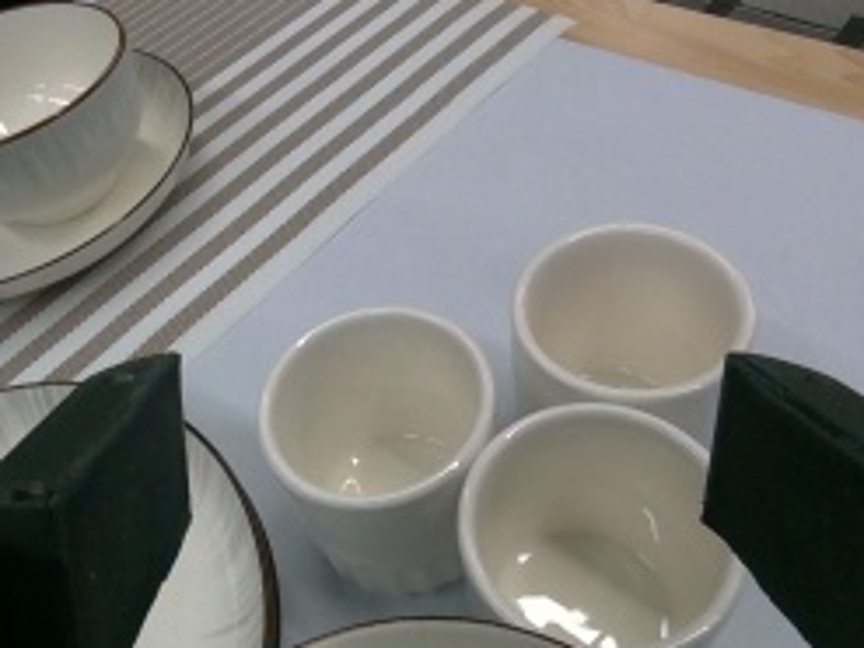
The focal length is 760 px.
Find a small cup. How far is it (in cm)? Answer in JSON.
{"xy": [376, 404], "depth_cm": 24.4}
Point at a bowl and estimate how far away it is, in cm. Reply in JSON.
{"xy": [5, 110], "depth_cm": 37.1}
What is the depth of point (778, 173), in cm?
32.3
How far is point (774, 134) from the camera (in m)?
0.337
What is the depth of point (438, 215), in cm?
33.7
